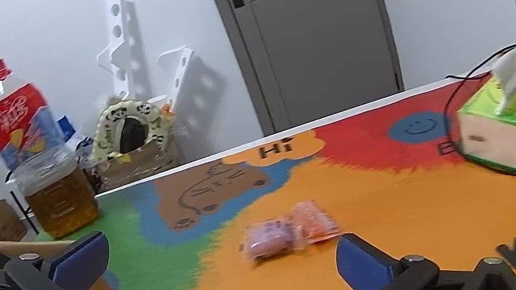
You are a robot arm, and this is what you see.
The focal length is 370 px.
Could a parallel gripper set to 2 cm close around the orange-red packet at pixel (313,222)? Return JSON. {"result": false}
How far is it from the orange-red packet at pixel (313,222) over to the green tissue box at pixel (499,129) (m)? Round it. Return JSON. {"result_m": 0.22}
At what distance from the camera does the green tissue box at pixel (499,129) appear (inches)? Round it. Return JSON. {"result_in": 11}
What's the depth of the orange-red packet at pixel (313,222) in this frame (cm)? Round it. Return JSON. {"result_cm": 34}
